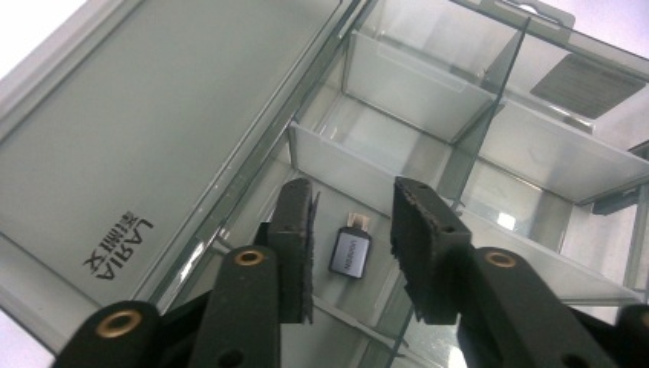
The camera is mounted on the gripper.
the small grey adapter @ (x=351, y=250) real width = 13 millimeters
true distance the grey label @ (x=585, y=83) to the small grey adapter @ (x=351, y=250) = 133 millimeters
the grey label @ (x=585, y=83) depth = 153 millimeters
